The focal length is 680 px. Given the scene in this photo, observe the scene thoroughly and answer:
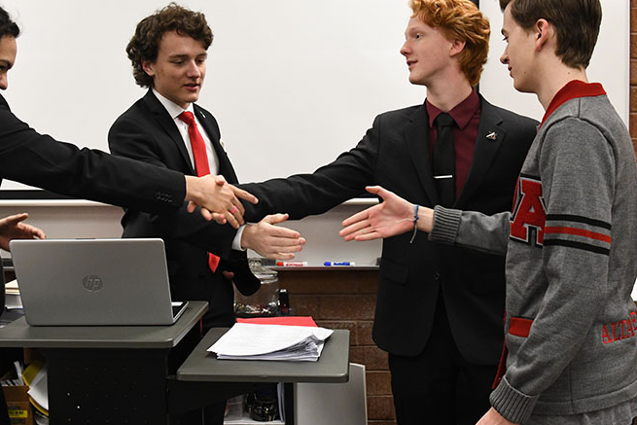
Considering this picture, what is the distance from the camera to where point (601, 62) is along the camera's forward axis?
9.31 feet

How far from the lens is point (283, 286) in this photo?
9.62ft

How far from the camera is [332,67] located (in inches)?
113

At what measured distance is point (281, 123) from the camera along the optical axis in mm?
2890

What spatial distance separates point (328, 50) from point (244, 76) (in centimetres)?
37

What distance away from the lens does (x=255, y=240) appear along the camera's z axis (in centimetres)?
201

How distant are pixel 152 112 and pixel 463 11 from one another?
38.3 inches

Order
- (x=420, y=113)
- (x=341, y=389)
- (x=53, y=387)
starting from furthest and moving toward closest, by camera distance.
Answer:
(x=341, y=389), (x=420, y=113), (x=53, y=387)

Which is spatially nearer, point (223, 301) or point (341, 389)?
point (223, 301)

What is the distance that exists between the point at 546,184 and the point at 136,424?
3.14 feet

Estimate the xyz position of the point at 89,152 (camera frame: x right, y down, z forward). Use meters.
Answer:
(-0.56, -0.15, 1.69)

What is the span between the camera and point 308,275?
9.64 ft

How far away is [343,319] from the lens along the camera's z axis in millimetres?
2954

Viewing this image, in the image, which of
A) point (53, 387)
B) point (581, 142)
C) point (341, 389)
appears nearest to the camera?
point (581, 142)

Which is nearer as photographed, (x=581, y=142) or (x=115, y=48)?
(x=581, y=142)

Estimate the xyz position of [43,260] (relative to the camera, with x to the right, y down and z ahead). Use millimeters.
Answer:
(-555, 96, 1385)

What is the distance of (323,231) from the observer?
9.53 ft

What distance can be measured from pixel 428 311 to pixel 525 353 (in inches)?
23.4

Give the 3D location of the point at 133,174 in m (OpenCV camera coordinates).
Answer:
(-0.46, -0.09, 1.70)

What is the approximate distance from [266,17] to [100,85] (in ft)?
2.51

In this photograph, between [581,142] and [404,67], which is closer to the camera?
[581,142]

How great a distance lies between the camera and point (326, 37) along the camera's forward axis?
2846 mm

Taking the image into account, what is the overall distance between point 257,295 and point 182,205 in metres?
1.19
